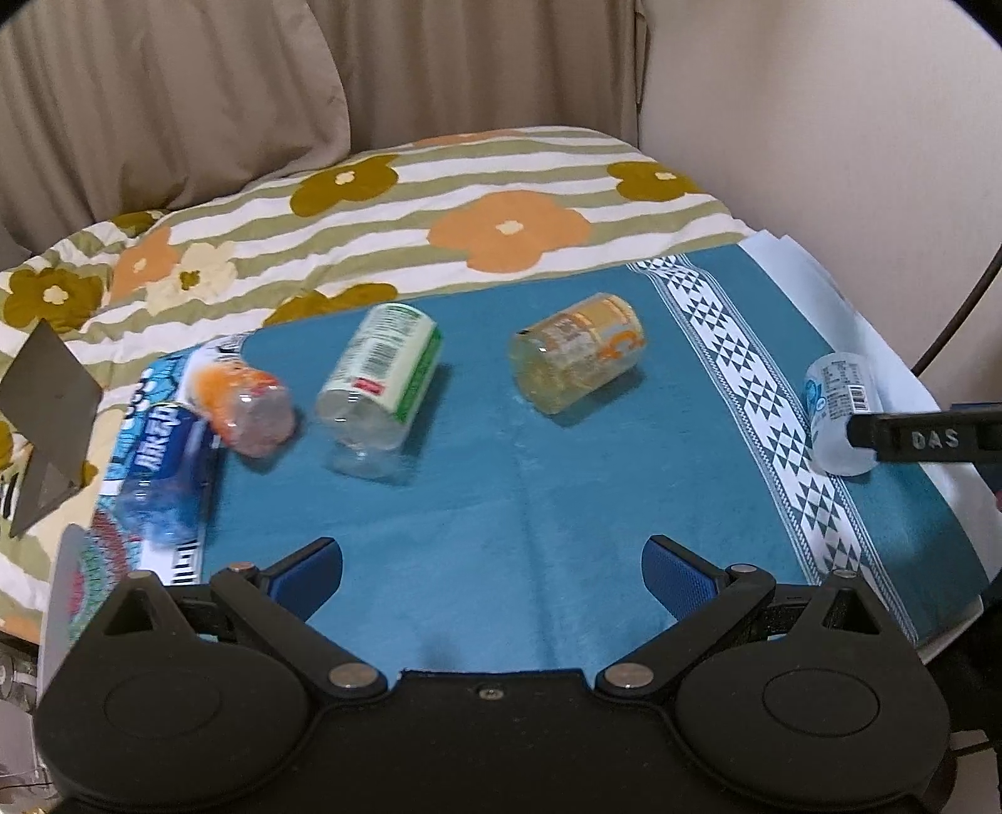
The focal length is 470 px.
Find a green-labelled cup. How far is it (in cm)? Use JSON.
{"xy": [382, 382], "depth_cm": 27.0}
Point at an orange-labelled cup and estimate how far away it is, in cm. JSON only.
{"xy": [580, 351], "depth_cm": 28.1}
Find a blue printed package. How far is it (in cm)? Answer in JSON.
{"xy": [163, 464], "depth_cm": 24.4}
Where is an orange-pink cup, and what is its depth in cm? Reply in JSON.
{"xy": [251, 407], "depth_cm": 27.6}
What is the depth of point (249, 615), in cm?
7.2
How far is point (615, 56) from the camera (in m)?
1.03
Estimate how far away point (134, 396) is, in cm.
35.8
